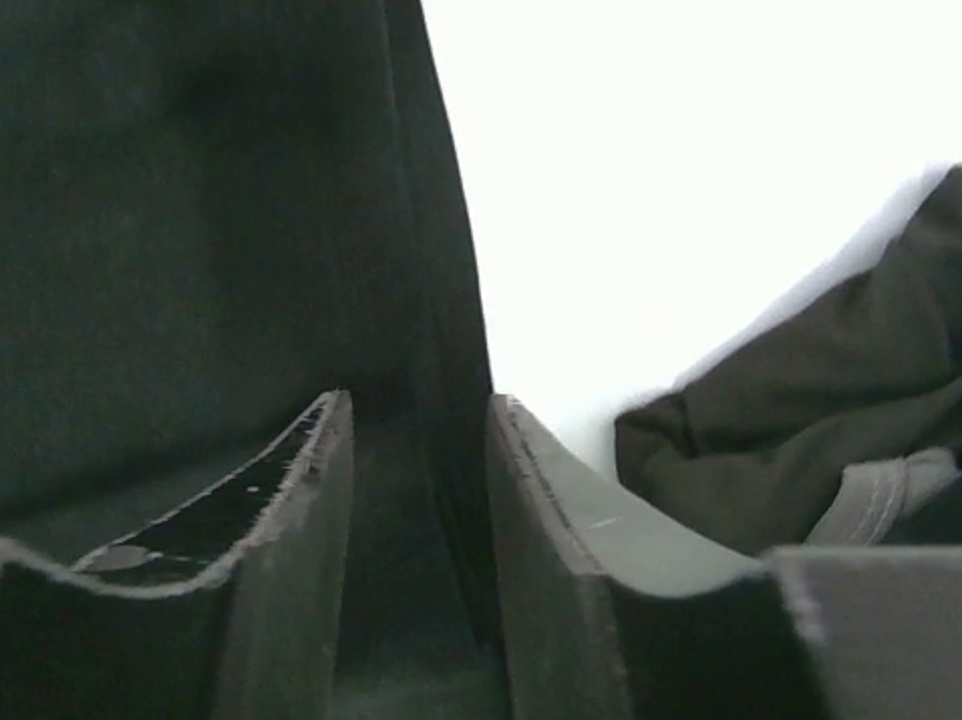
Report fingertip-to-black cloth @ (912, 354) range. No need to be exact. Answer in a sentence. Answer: The distance from the fingertips to the black cloth @ (912, 354) is 0.12 metres.
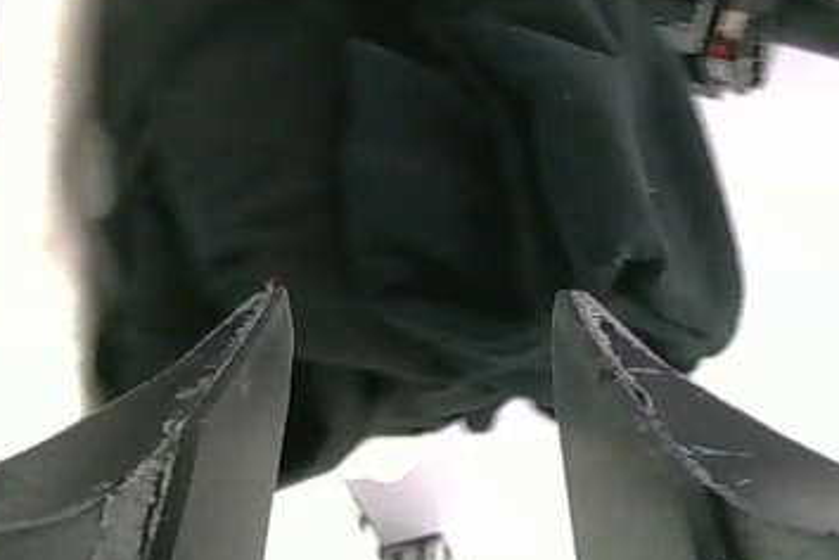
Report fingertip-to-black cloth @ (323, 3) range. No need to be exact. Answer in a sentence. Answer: The distance from the fingertips to the black cloth @ (323, 3) is 0.09 metres.
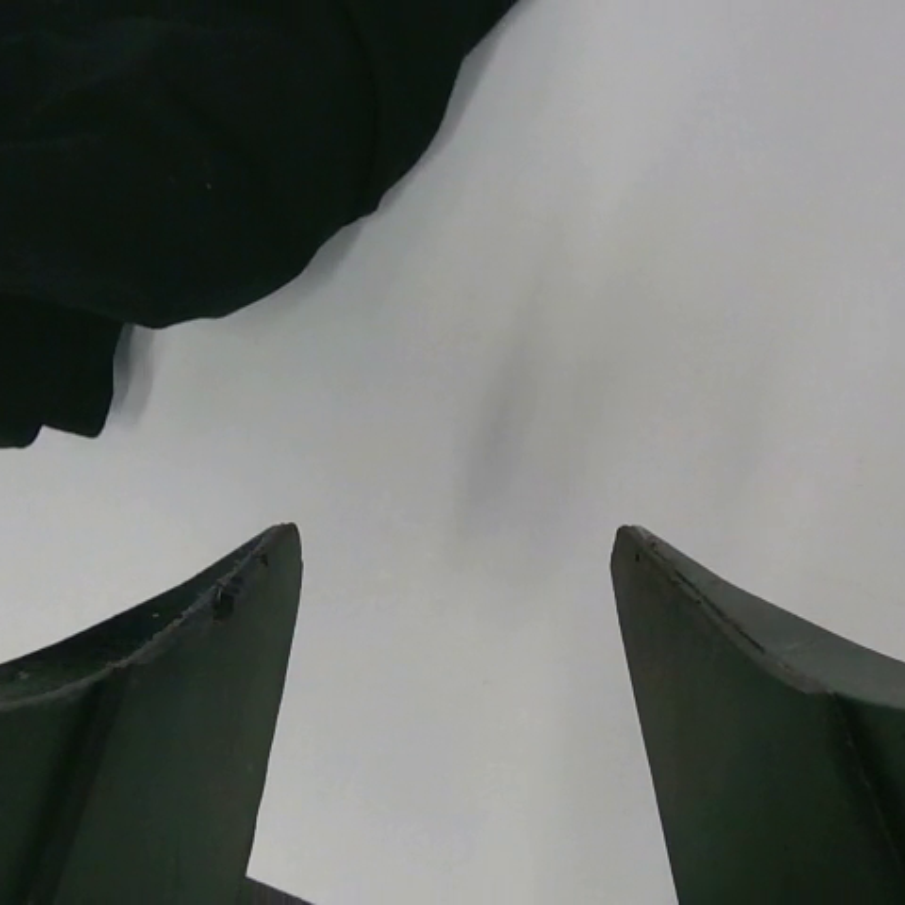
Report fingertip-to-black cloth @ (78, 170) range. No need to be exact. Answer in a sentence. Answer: The distance from the fingertips to the black cloth @ (78, 170) is 0.22 metres.
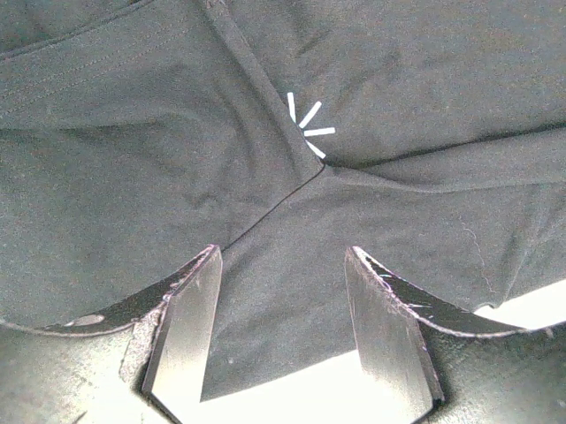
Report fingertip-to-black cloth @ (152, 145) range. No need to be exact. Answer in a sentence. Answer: The distance from the fingertips to the black cloth @ (152, 145) is 0.12 metres.
